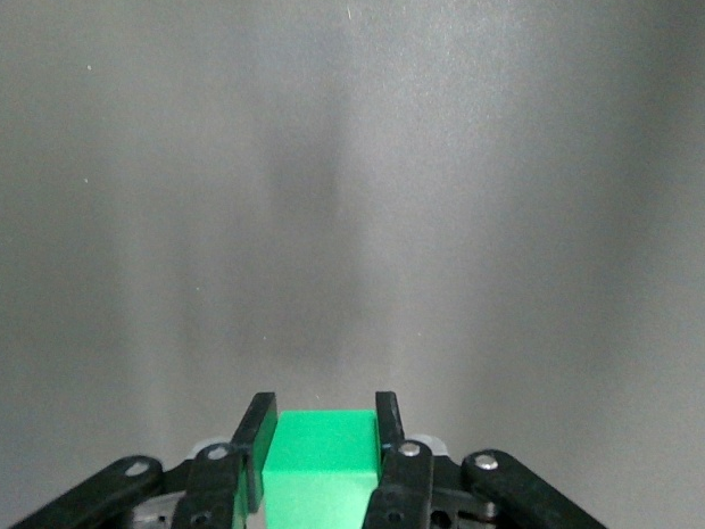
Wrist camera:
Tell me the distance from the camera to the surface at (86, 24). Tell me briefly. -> Around 9.2 inches.
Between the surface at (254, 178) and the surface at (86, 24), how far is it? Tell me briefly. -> That's roughly 4.6 inches.
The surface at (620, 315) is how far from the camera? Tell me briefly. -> Approximately 10.8 inches.
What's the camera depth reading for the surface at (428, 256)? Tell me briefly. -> Its depth is about 10.5 inches.
